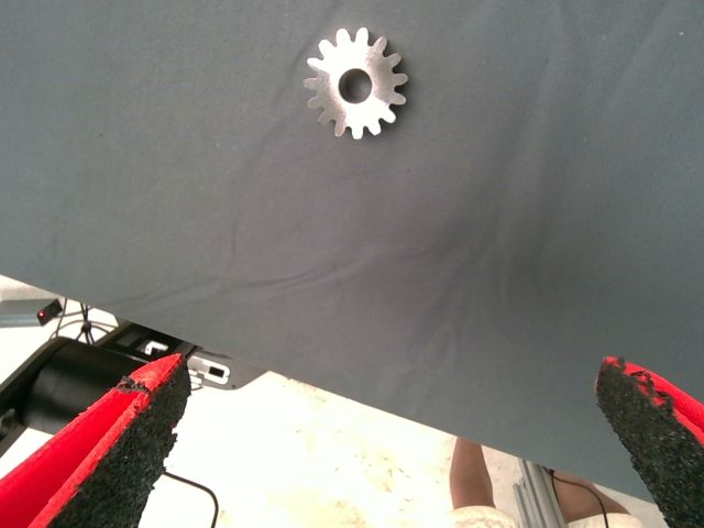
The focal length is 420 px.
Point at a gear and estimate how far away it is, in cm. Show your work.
Position in the image: (348, 57)
Edges: (320, 42), (388, 122)
Apparent size = sqrt((388 - 320)^2 + (122 - 42)^2) = 105 px
Actual size: about 4.8 cm
Distance from the camera = focal length * actual size / apparent size = 420 * 4.8 / 105 = 19.2 cm
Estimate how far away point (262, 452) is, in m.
1.721
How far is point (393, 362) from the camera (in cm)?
31.2
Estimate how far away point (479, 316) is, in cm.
28.6
